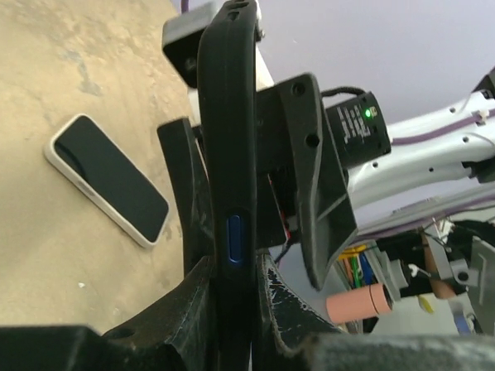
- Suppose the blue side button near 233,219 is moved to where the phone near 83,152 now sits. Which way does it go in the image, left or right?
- left
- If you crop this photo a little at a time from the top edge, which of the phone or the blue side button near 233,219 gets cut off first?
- the phone
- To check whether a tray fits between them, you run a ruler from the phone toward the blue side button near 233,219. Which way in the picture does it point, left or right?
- right
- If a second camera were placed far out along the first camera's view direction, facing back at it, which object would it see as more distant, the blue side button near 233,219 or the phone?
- the blue side button
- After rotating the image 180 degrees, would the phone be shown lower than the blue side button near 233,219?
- yes
